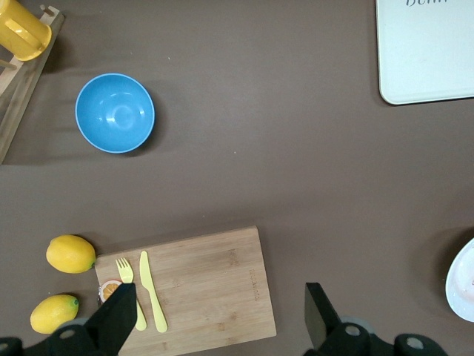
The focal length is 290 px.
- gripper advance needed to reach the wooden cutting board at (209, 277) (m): 0.393
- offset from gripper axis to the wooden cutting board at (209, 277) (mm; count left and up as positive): (49, -165)
